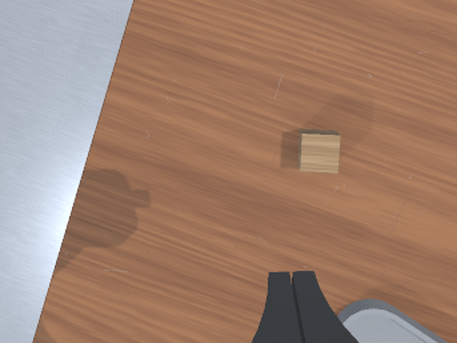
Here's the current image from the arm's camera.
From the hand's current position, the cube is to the right.
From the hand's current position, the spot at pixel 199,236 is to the left.
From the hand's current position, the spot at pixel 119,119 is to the left.
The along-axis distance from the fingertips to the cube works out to 216 mm.
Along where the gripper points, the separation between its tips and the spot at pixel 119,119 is 268 mm.
